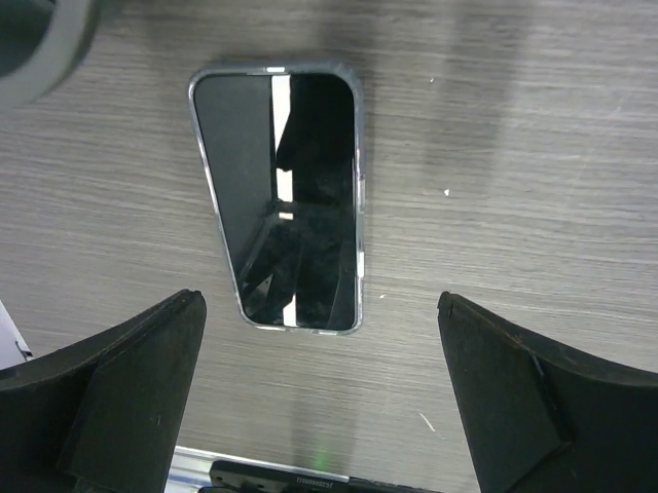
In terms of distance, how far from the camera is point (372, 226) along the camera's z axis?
0.685 feet

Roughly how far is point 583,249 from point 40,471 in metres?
0.219

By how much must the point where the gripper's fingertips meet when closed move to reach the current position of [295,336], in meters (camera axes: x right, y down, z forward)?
(-0.019, 0.040, 0.117)

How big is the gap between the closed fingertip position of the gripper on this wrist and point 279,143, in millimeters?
77

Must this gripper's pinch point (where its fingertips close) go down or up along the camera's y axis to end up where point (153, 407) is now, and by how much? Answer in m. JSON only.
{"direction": "down", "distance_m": 0.023}

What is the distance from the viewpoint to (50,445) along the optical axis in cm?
6.6

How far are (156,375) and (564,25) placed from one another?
18.0 cm

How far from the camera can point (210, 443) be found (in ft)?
1.222

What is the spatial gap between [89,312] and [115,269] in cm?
5.7

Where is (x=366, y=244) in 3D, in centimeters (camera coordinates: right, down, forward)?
(2.0, -0.2, 21.6)

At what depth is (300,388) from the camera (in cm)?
29.9

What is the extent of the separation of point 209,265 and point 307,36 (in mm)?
141

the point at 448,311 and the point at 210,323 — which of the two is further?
the point at 210,323

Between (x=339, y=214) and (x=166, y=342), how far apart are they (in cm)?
10.9

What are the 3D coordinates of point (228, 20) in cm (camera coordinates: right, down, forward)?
(-4.1, -9.4, 16.4)

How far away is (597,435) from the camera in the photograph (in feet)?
0.207

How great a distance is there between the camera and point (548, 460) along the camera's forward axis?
0.077 m

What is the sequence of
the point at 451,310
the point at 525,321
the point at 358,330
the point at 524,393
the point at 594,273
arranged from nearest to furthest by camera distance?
the point at 524,393 → the point at 451,310 → the point at 594,273 → the point at 525,321 → the point at 358,330

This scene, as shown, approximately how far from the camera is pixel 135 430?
0.309ft

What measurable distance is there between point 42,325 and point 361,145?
0.947 feet

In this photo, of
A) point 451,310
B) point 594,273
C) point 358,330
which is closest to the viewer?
point 451,310

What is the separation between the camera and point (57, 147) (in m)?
0.212

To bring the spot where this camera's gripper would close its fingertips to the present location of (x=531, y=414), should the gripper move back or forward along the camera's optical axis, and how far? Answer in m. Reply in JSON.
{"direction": "back", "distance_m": 0.066}

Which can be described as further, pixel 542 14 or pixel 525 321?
pixel 525 321

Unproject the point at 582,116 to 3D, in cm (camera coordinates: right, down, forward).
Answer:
(10.3, -5.4, 16.3)

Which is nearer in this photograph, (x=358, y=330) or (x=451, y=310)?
(x=451, y=310)

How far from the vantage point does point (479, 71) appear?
6.28 inches
